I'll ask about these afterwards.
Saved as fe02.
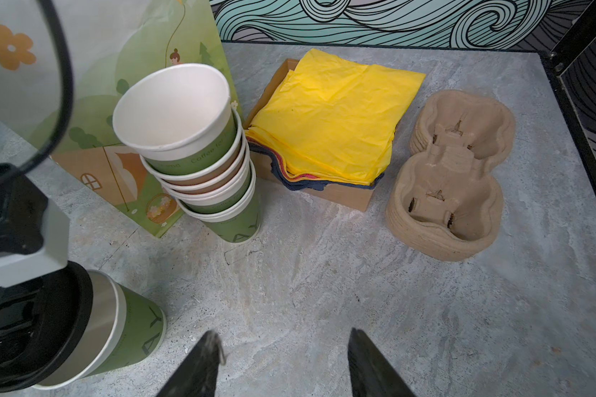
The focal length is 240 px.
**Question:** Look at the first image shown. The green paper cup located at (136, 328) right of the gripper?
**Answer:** no

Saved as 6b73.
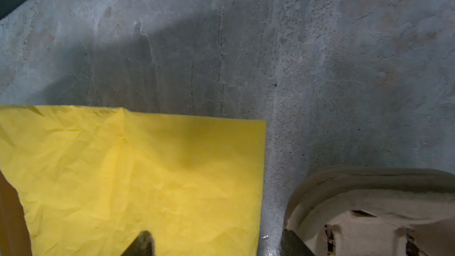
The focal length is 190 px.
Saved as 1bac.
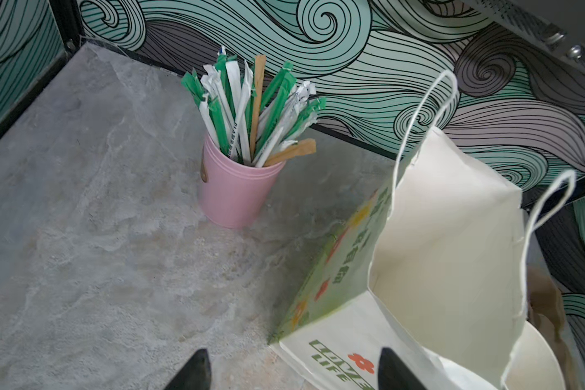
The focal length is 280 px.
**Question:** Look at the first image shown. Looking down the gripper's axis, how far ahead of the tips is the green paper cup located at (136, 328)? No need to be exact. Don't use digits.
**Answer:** ten centimetres

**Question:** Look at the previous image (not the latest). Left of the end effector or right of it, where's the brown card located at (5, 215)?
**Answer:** left

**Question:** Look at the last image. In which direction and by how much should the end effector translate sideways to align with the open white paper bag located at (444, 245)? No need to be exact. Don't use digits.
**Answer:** nineteen centimetres right

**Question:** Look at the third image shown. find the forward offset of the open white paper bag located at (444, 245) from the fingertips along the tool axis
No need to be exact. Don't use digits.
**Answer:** twenty-three centimetres

